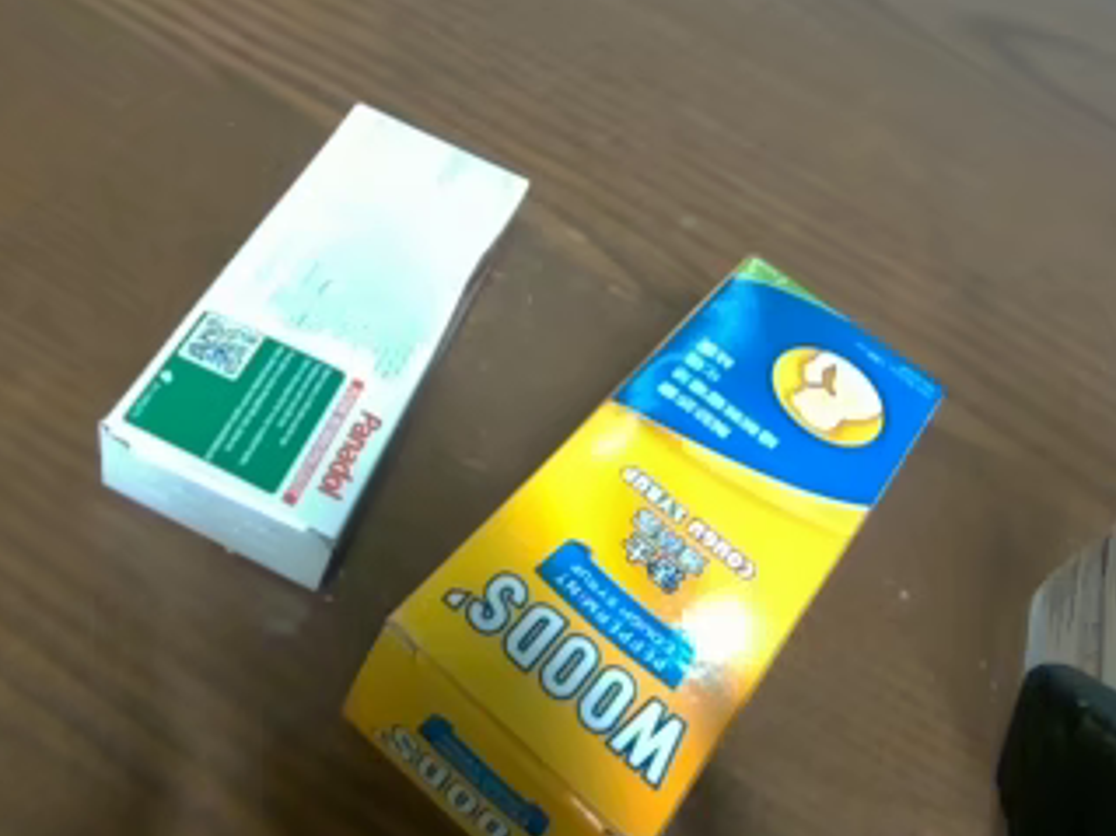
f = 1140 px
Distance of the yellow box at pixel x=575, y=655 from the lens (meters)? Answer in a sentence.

Along the camera's viewing axis, the yellow box at pixel x=575, y=655 is 0.20 m out.

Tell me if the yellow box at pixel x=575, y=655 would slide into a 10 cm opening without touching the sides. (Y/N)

Y.

